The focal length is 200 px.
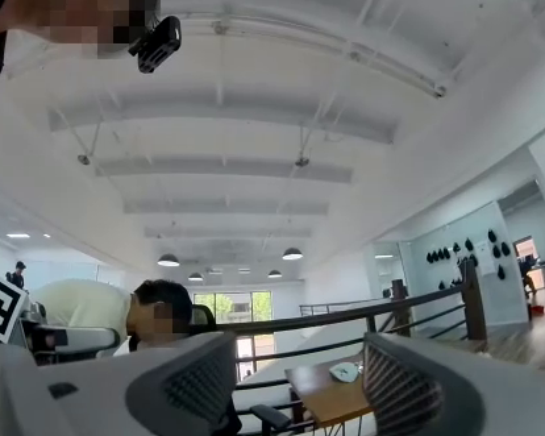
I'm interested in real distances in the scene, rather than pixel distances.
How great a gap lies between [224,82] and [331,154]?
2343mm

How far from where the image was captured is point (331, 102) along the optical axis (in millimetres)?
2508

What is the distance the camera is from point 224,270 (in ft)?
24.720

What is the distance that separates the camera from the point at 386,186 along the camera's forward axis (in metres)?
3.303

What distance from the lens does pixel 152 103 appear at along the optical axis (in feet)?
8.298

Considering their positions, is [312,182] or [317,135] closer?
[317,135]

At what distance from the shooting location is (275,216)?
5.850 m

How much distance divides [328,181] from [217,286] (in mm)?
5687

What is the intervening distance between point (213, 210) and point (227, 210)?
0.354 meters

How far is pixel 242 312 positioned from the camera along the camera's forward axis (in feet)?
23.016

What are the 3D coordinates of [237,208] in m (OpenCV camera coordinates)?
(-0.942, -0.252, 5.365)

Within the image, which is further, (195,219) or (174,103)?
(195,219)

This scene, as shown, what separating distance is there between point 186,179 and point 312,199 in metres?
3.223

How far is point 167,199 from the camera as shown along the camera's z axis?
4.926m

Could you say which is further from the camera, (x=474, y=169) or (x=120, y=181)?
(x=120, y=181)

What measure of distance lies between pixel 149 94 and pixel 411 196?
417.6 cm

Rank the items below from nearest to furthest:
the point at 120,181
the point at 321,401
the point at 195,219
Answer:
the point at 321,401, the point at 120,181, the point at 195,219

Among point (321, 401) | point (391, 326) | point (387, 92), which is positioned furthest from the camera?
point (391, 326)

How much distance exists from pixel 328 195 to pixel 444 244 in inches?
125.81

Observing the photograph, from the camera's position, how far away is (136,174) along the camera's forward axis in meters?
3.795

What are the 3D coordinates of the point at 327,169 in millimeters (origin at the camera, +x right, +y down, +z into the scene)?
(1213, -1115, 4323)

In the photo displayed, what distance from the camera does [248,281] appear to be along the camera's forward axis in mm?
7529

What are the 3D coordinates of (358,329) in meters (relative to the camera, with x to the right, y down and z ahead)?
(1.330, 1.758, 2.644)
